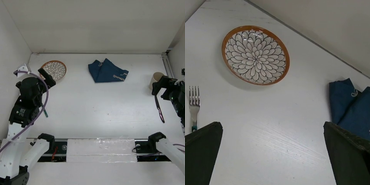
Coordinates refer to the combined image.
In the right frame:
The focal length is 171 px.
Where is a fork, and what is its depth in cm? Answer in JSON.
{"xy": [193, 104], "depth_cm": 42.0}
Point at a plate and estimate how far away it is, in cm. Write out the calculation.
Location: (256, 54)
Endpoints: (224, 38), (287, 72)
Span in the image = √((287 − 224)² + (72 − 38)²) = 72 px
Actual span ≈ 20.3 cm
Distance = focal length × actual span ÷ span in the image = 171 × 20.3 ÷ 72 = 48.2 cm
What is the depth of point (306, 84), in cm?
57.2
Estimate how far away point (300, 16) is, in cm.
60.1
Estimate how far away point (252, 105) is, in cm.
47.8
